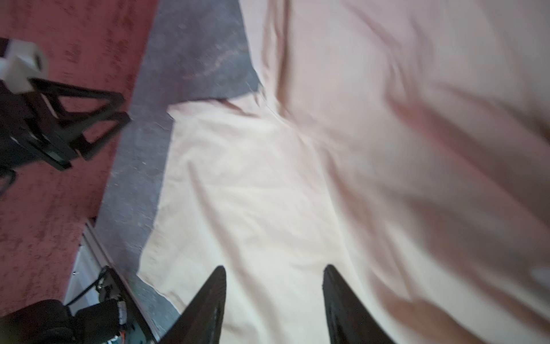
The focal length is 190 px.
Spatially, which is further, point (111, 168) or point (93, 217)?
point (93, 217)

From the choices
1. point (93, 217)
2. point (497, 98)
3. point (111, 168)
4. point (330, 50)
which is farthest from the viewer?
point (93, 217)

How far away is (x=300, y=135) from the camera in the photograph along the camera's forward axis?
0.23 metres

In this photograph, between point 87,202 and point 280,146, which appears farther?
point 87,202

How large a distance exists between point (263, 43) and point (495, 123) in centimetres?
26.5

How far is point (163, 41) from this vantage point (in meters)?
0.45

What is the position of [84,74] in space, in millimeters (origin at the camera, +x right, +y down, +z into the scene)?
(-452, -209, 463)

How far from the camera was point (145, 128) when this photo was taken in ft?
1.43

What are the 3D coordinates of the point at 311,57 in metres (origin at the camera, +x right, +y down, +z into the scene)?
(0.048, -0.125, 0.236)

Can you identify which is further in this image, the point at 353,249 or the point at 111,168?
the point at 111,168

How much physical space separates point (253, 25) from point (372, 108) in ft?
0.73

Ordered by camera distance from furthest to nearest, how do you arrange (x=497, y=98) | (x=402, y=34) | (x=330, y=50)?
(x=330, y=50) > (x=402, y=34) > (x=497, y=98)

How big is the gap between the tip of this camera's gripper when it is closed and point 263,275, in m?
0.15

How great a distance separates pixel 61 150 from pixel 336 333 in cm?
31.4

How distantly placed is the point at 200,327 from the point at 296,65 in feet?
0.84

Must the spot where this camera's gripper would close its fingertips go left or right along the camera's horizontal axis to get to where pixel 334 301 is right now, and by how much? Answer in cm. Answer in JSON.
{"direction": "right", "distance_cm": 2.8}

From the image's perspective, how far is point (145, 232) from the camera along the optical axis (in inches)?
14.98

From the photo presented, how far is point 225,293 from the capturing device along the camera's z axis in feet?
0.31

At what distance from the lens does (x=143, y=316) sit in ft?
1.14

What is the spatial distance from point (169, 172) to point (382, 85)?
358 millimetres

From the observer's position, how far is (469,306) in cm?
14.0

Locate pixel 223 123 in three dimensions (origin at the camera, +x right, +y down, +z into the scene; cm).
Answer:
(-7.5, -6.4, 30.3)

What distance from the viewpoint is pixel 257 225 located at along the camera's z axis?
245 mm

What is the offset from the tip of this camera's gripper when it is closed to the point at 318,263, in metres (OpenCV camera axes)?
(0.050, 0.043, 0.105)

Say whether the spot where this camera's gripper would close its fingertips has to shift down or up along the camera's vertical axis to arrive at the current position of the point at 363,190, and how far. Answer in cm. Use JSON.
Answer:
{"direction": "up", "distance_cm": 2.9}

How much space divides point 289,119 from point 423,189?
151 millimetres

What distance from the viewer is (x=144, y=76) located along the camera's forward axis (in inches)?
18.73
